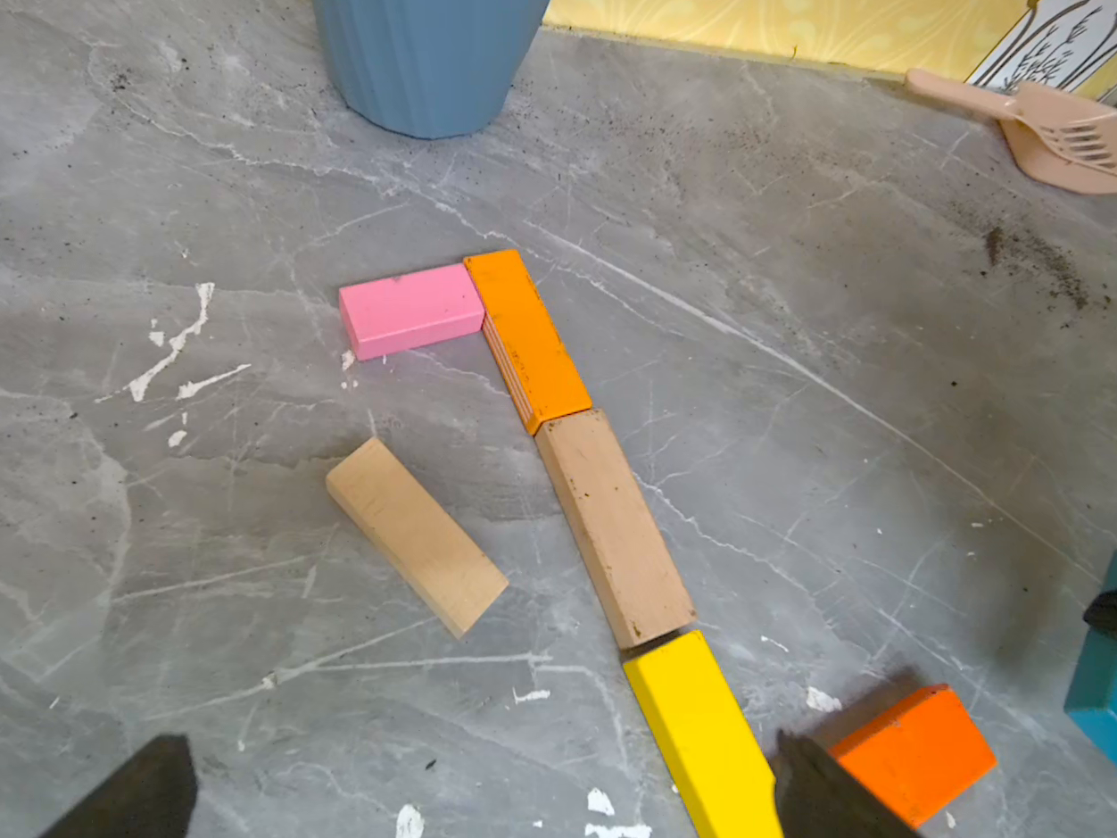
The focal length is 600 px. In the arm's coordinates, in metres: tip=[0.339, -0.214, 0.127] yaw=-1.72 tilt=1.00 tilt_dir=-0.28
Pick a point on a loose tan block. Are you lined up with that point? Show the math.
Loose tan block: pixel (415, 535)
Spot straight below the gripper: (398, 780)
Offset right in the picture ≈ 0.000 m
Offset up in the picture ≈ 0.075 m
Picture right, in the arm's axes = (cos(yaw), sin(yaw)) = (cos(-1.72), sin(-1.72)) = (-0.149, -0.989)
Picture up, in the arm's axes = (-sin(yaw), cos(yaw)) = (0.989, -0.149)
Move = offset right · picture right + offset up · picture up = 0.000 · (-0.149, -0.989) + 0.075 · (0.989, -0.149) = (0.074, -0.011) m
Goal = tip + move = (0.339, -0.214) + (0.074, -0.011) = (0.413, -0.225) m
Distance to move = √(0.074² + (-0.011)²) = 0.075 m
Lined up (within 0.02 m)? 0.075 ≥ 0.02, so no
